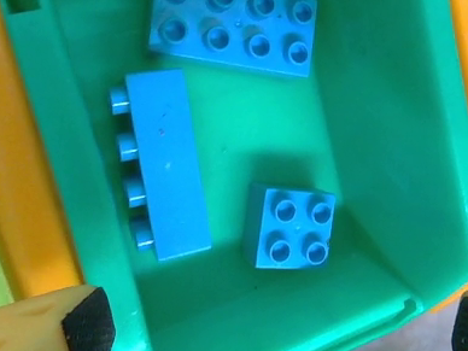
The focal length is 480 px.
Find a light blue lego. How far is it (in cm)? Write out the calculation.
Location: (287, 232)
Endpoints: (245, 224), (330, 234)
Size in the image = sqrt((330 - 245)^2 + (234 - 224)^2) = 86 px
Physical size ≈ 3.6 cm
Distance = focal length * physical size / size in the image = 480 * 3.6 / 86 = 20.1 cm
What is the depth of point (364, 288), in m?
0.189
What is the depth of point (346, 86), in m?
0.194
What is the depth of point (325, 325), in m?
0.174
